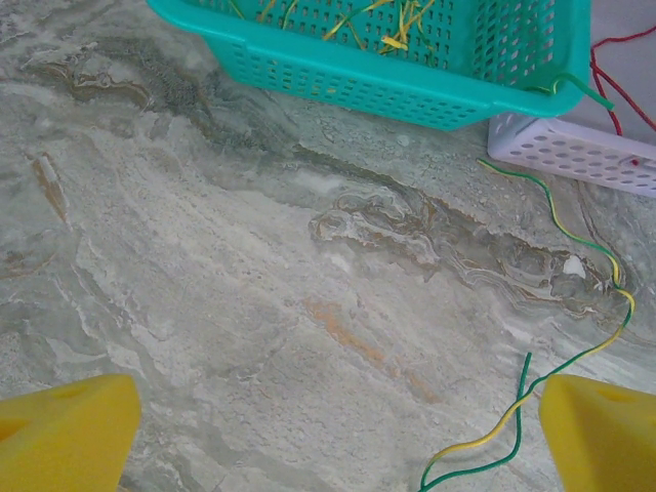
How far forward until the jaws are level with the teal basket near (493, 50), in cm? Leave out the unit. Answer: 28.3
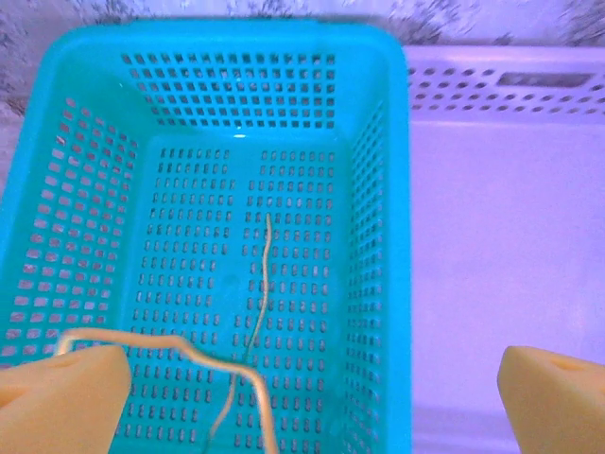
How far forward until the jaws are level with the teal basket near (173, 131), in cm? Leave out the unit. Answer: 28.6
